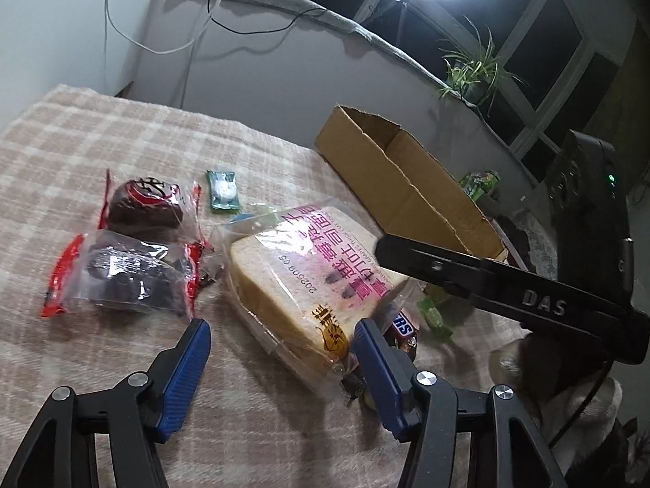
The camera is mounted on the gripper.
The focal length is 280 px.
### How wide must the gripper open to fit around the small green candy?
The small green candy is approximately 2.3 cm in width.

### how far away is the bagged bread loaf from the camera in this shot
The bagged bread loaf has a depth from the camera of 13.6 cm.

